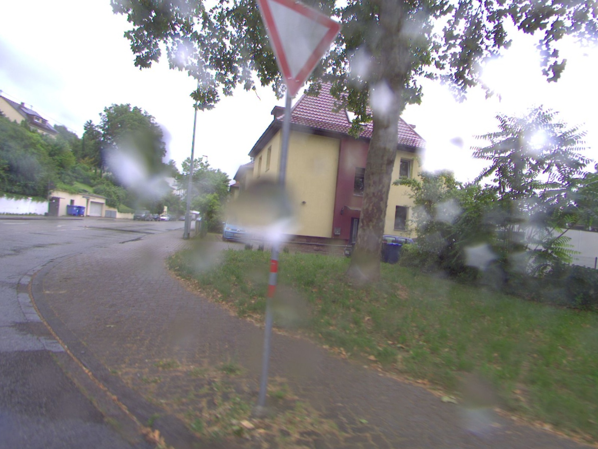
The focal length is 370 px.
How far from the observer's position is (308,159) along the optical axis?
21.7 meters

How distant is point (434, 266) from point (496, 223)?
4.10 metres

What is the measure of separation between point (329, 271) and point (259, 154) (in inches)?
857

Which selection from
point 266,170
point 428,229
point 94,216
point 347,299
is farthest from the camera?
point 94,216

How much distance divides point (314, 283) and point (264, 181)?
18.5 m

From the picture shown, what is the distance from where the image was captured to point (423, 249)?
11.9m

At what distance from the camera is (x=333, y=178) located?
2206 cm

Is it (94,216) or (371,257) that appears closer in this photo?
(371,257)

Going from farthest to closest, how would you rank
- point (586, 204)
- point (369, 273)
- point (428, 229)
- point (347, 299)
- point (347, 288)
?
point (428, 229), point (586, 204), point (369, 273), point (347, 288), point (347, 299)

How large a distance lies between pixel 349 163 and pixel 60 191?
4109 centimetres

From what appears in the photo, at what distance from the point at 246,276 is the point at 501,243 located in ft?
27.2

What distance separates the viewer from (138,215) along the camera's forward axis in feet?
215

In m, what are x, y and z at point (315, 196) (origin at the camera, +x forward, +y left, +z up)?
(21.67, -1.01, 1.59)

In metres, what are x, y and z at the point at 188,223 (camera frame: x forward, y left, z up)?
(20.26, 5.93, 0.07)

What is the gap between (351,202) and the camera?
22.1 metres

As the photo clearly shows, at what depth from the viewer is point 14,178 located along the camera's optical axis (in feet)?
108

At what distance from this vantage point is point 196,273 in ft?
25.2

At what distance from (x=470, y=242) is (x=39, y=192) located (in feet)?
133

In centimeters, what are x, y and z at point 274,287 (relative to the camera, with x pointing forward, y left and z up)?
(694, 46, -114)

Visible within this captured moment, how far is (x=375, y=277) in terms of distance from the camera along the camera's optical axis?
24.5ft

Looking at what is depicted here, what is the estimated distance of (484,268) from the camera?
30.5 ft

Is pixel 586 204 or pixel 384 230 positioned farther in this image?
pixel 586 204
